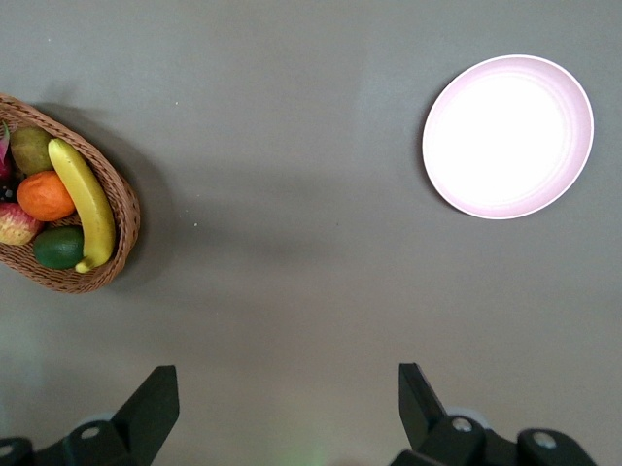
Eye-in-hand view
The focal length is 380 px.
Question: Which one is closer up, the spot at pixel 454,72 or the spot at pixel 568,445?
Answer: The spot at pixel 568,445

Question: How far into the scene is the spot at pixel 583,347, counting from the camera? [mm]
Answer: Around 532 mm

Question: Along the viewing direction, how far away is the spot at pixel 144,212? [mm]
Answer: Around 589 mm

Question: Estimate the distance from the camera to the spot at pixel 352,202. [mm]
Answer: Around 534 mm

Question: How far back from the lens is the spot at pixel 332,179? [mm]
Answer: Around 531 mm

